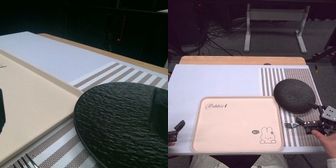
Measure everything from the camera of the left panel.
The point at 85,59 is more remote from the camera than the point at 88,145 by 28.9cm.
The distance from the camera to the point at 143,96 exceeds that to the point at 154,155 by 10.2cm.
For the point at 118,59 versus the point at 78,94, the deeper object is the point at 118,59.
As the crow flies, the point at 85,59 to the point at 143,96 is 22.4cm.
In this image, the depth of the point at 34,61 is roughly 42.5cm.
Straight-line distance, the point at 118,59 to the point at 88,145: 38.2cm.
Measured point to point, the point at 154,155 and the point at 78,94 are 15.1cm apart.
